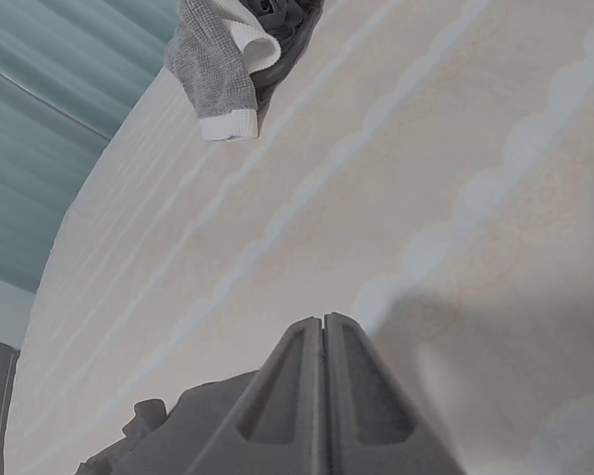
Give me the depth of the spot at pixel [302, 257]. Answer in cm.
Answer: 16.3
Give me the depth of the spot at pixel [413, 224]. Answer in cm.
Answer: 12.4
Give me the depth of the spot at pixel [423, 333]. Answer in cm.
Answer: 10.8
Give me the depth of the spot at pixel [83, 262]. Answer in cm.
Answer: 57.1
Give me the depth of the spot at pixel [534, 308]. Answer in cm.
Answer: 8.4
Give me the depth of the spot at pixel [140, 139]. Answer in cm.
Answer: 62.8
